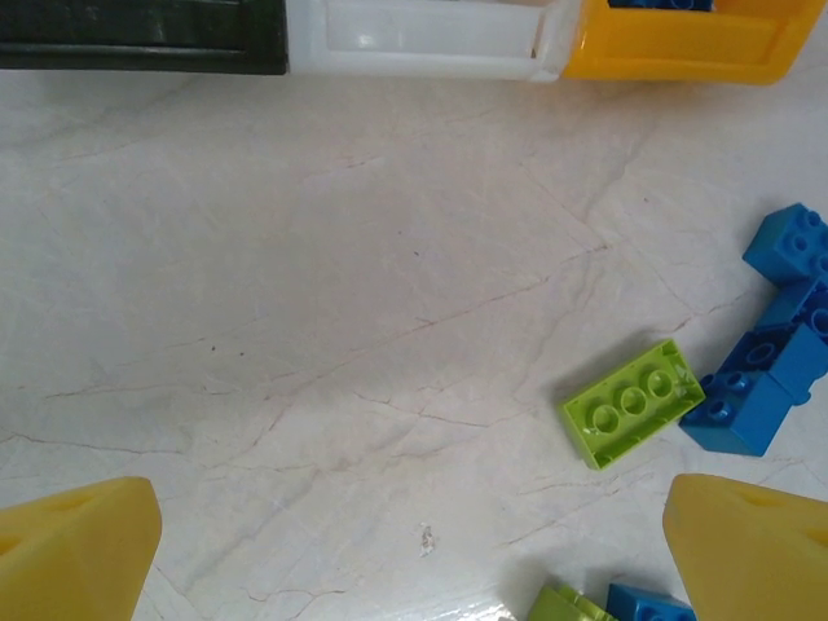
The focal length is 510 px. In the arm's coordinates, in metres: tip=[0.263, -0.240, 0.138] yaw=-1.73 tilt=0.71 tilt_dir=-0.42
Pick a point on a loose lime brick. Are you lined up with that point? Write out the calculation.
Loose lime brick: pixel (633, 401)
Going straight down, the gripper lands at: (346, 462)
Offset right in the picture ≈ 0.126 m
Offset up in the picture ≈ 0.024 m
Picture right, in the arm's axes = (cos(yaw), sin(yaw)) = (cos(-1.73), sin(-1.73)) = (-0.159, -0.987)
Picture up, in the arm's axes = (-sin(yaw), cos(yaw)) = (0.987, -0.159)
Move = offset right * picture right + offset up * picture up = 0.126 * (-0.159, -0.987) + 0.024 * (0.987, -0.159) = (0.004, -0.128) m
New position = tip + move = (0.263, -0.240) + (0.004, -0.128) = (0.267, -0.368) m
Length of the move = sqrt(0.004^2 + (-0.128)^2) = 0.128 m
Lined up (within 0.02 m)? 0.128 >= 0.02, so no
